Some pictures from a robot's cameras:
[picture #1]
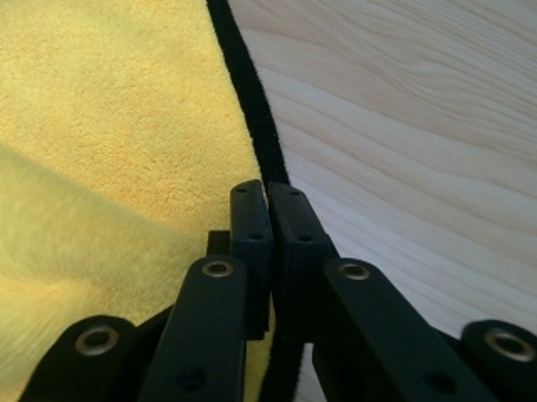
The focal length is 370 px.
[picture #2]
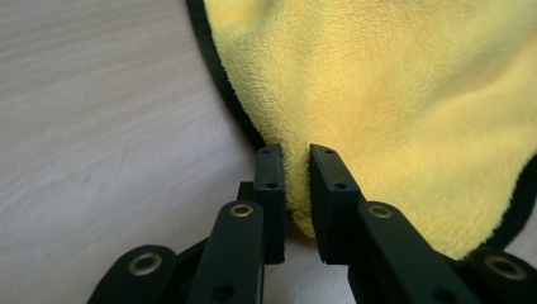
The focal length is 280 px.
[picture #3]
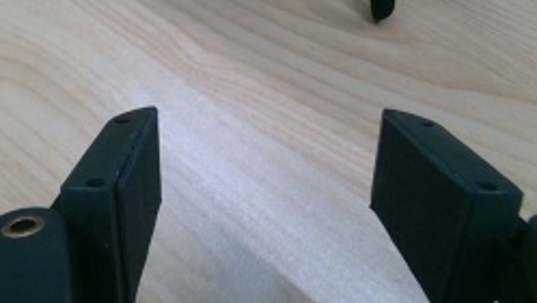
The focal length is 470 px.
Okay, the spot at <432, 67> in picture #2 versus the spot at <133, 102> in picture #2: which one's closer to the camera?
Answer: The spot at <133, 102> in picture #2.
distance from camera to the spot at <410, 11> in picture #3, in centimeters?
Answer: 20.9 centimeters.
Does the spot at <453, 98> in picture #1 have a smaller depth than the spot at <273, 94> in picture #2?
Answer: No.
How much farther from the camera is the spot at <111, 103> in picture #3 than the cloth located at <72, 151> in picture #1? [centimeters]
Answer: 5.9 centimeters.
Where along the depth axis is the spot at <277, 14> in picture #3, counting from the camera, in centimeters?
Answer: 19.6 centimeters.
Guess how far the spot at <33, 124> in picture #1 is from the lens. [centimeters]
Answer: 9.8 centimeters.
